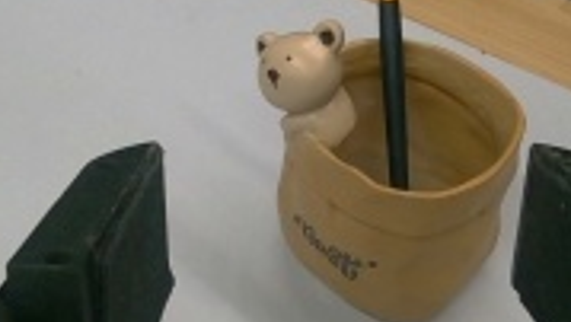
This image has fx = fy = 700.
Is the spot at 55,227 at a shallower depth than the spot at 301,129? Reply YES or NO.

YES.

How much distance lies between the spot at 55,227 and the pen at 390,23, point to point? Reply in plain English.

Straight-line distance, the spot at 55,227 to the pen at 390,23: 175 mm.

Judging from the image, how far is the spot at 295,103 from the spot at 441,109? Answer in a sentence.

The spot at 295,103 and the spot at 441,109 are 70 mm apart.

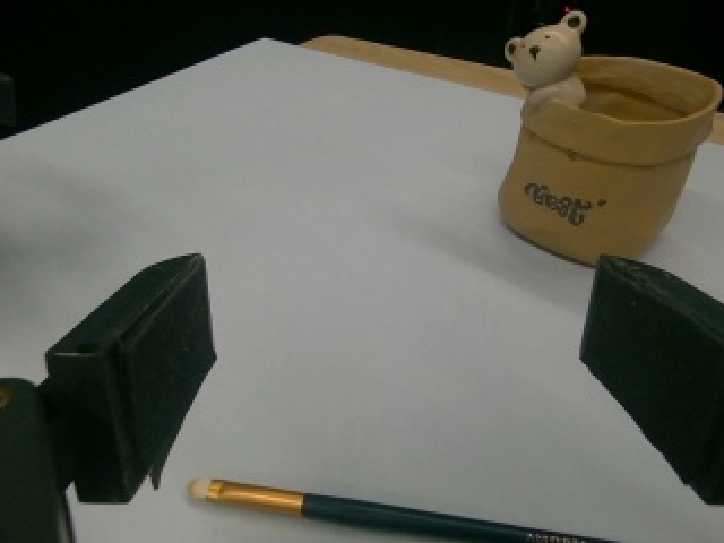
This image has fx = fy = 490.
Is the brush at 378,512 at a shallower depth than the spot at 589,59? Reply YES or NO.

YES.

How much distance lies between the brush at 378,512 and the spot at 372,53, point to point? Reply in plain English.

Straight-line distance, the brush at 378,512 to the spot at 372,53: 525 mm.

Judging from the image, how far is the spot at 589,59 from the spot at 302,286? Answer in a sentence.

The spot at 589,59 and the spot at 302,286 are 182 mm apart.

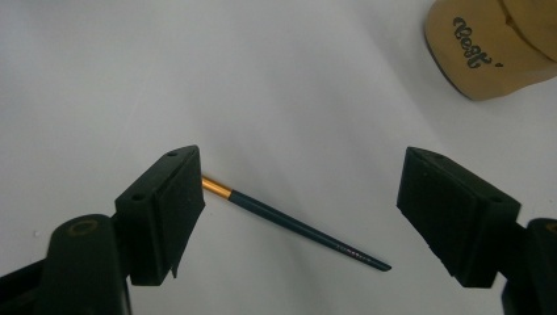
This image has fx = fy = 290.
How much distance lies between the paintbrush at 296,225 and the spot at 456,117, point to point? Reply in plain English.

Straight-line distance, the paintbrush at 296,225 to the spot at 456,117: 137 mm.

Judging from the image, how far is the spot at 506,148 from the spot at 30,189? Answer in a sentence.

The spot at 506,148 and the spot at 30,189 are 310 mm apart.

